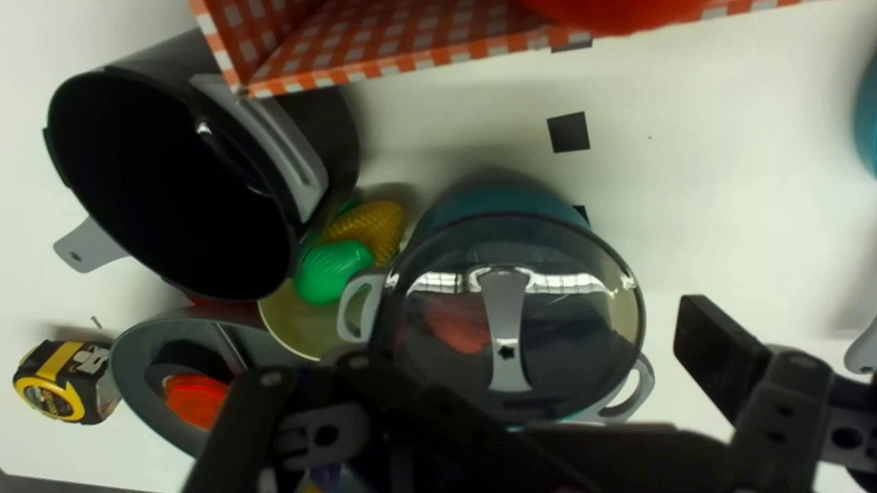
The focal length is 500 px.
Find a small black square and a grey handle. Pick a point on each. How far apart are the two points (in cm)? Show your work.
Small black square: at (567, 125), depth ≈ 25.1 cm
Grey handle: at (370, 278), depth ≈ 22.6 cm
Difference across the image ≈ 12.1 cm
Depth difference = 25.1 − 22.6 = 2.5 cm
Straight-line distance = √(difference across the image² + depth difference²) = √(12.1² + 2.5²) = 12.4 cm
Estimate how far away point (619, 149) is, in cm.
25.4
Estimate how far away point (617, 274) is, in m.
0.20
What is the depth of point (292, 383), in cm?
10.8
